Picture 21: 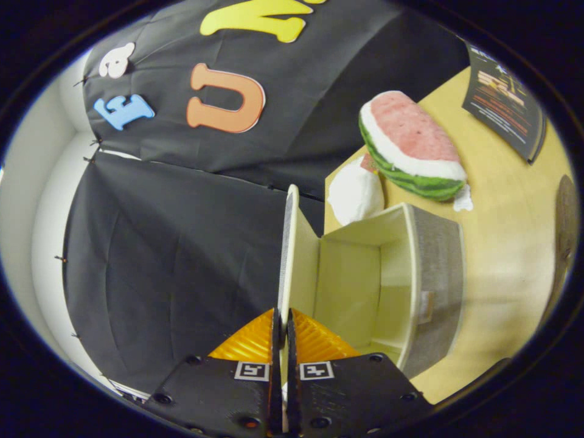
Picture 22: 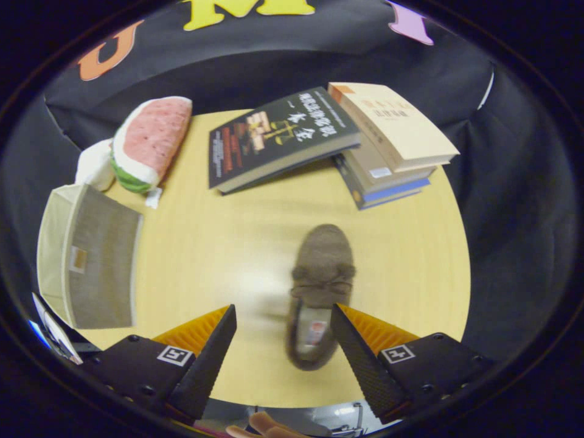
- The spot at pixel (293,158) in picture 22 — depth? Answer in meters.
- About 0.28 metres from the camera.
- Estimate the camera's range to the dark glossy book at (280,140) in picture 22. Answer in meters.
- It's roughly 0.29 metres from the lens.
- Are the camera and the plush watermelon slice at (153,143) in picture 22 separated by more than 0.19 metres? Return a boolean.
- true
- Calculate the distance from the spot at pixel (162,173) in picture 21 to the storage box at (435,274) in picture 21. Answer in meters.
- approx 1.15 metres
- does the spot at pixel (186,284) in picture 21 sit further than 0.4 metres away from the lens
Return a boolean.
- true
